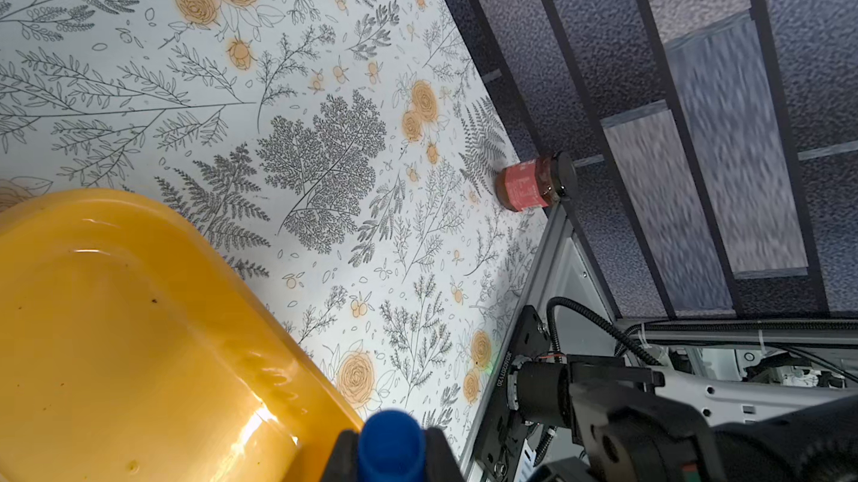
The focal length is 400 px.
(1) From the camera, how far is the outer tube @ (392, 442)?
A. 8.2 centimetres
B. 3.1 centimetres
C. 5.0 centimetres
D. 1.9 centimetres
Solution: A. 8.2 centimetres
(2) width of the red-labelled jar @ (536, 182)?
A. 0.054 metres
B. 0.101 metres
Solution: A. 0.054 metres
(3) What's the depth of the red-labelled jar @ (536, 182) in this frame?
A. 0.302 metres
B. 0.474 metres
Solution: B. 0.474 metres
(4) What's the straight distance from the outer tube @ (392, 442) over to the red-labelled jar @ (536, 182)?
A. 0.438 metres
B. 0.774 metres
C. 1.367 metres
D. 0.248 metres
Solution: A. 0.438 metres
